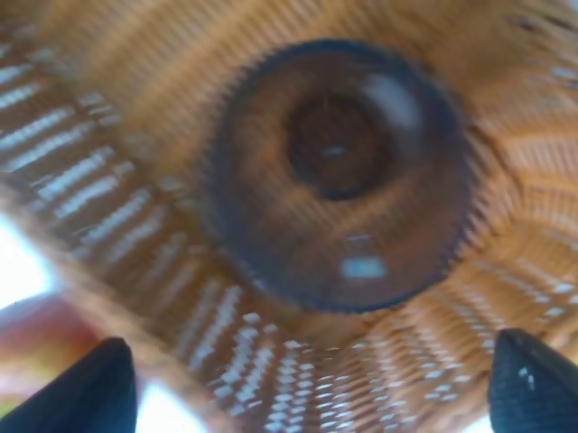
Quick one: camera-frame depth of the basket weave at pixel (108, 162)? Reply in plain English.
The depth of the basket weave at pixel (108, 162) is 0.258 m.
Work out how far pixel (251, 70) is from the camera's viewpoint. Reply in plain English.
In camera coordinates, pixel (251, 70) has a depth of 0.257 m.
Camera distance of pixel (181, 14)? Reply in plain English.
The estimated depth of pixel (181, 14) from the camera is 0.253 m.
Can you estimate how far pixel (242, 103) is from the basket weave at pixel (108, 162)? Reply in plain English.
As the crow flies, the basket weave at pixel (108, 162) to pixel (242, 103) is 0.068 m.
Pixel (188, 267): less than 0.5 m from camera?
Yes
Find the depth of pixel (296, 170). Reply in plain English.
Pixel (296, 170) is at a depth of 0.263 m.
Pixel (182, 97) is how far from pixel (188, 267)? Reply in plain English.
Pixel (182, 97) lies at a distance from pixel (188, 267) of about 0.081 m.
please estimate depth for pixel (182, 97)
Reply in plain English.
Pixel (182, 97) has a depth from the camera of 0.262 m.
